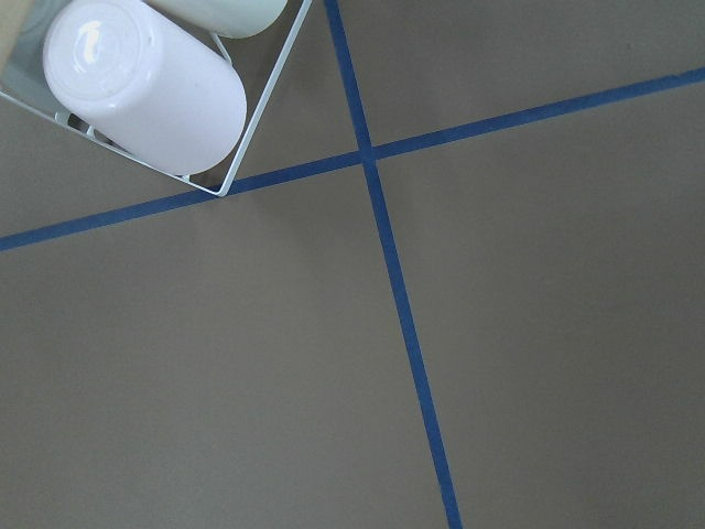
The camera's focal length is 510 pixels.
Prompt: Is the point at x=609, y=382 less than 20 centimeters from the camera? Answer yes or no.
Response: no

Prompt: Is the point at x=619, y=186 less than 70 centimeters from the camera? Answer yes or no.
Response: yes

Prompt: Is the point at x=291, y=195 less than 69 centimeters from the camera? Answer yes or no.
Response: yes

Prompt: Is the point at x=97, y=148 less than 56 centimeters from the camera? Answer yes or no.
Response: yes

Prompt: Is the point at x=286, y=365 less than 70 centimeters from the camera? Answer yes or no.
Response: yes

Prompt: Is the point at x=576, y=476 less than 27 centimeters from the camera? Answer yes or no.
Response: no

